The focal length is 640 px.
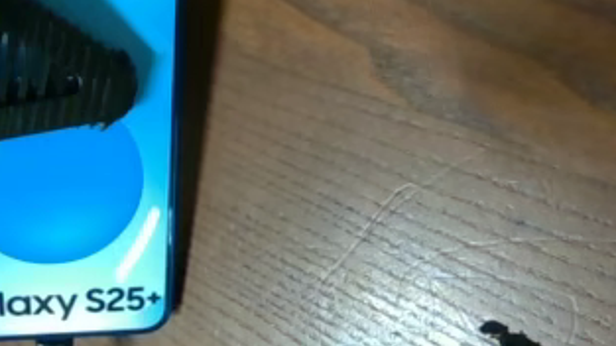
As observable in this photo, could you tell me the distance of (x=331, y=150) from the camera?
7.03 inches

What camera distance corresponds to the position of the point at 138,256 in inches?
7.57

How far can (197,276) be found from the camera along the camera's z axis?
0.205 meters

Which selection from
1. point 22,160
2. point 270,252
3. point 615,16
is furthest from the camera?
point 270,252

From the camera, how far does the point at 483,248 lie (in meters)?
0.163

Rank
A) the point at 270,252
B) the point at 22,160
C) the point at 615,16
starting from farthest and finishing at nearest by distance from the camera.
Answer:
the point at 270,252 > the point at 22,160 > the point at 615,16

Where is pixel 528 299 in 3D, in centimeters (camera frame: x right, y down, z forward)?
(5.2, 3.0, 15.9)

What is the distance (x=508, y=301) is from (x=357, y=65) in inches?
2.77

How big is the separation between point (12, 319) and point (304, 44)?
0.399ft

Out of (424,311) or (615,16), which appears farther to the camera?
(424,311)

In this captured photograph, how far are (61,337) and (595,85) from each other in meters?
0.165

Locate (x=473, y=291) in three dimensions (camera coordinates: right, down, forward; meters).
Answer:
(0.041, 0.030, 0.165)

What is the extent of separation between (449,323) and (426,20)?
0.253 ft

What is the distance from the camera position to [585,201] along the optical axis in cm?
15.1

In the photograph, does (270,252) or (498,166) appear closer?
(498,166)

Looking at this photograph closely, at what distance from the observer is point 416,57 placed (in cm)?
16.5

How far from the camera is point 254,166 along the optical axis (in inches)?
7.49

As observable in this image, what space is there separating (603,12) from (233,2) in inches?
3.80

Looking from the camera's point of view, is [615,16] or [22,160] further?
[22,160]

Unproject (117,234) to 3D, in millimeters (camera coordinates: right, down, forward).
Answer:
(-58, 19, 187)

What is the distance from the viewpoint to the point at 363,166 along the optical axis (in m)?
0.175

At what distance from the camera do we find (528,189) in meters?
0.156

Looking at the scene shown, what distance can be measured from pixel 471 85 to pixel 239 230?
0.080 m
